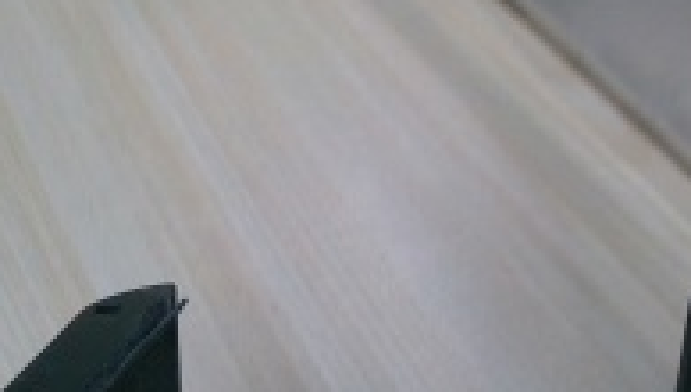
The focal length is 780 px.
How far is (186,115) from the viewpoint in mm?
192

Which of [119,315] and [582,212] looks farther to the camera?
[582,212]

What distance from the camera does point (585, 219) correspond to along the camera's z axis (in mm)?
176

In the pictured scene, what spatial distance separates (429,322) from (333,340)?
2.0 cm

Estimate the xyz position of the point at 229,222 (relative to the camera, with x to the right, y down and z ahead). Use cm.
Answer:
(-2.6, 0.6, 17.3)

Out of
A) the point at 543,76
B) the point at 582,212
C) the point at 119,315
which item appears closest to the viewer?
the point at 119,315

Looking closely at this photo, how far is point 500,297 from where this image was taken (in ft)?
0.534

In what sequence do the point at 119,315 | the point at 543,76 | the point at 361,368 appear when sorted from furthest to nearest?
the point at 543,76
the point at 361,368
the point at 119,315

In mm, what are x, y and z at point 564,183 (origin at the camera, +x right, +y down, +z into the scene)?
(51, -3, 181)

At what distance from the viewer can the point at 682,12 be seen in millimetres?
160

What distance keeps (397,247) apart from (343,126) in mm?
37

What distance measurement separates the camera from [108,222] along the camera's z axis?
0.565 feet

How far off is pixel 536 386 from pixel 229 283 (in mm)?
67

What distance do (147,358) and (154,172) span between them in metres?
0.104

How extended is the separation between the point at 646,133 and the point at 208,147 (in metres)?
0.106

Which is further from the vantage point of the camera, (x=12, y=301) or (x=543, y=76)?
(x=543, y=76)

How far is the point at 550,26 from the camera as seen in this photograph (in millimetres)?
203

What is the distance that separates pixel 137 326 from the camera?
0.276 feet

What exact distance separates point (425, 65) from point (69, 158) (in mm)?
91

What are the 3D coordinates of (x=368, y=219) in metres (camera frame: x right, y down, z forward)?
(0.005, 0.006, 0.174)

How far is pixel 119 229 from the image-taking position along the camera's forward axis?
0.171 meters

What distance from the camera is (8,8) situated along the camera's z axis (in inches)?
8.40

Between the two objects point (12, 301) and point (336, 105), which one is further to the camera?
point (336, 105)
